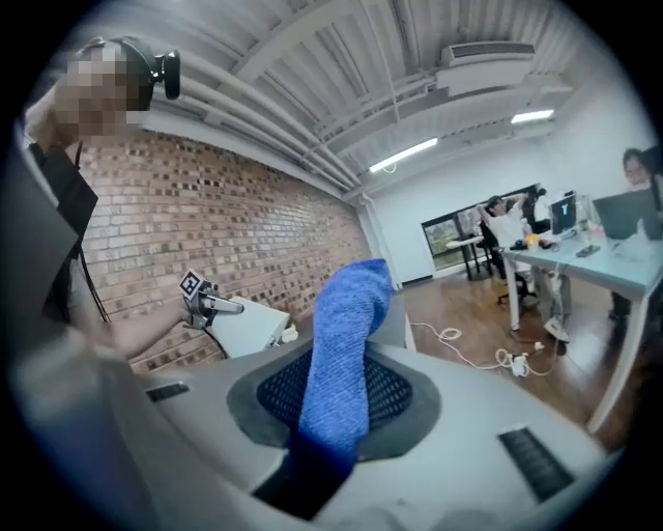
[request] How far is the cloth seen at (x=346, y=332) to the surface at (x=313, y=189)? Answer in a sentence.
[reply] The actual distance between the cloth seen at (x=346, y=332) and the surface at (x=313, y=189) is close to 2572 millimetres.
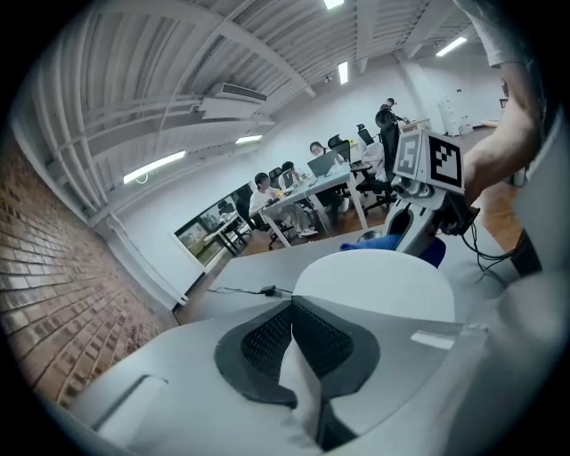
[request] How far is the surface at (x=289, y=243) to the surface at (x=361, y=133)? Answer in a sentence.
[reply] The actual distance between the surface at (x=289, y=243) and the surface at (x=361, y=133) is close to 3669 millimetres.
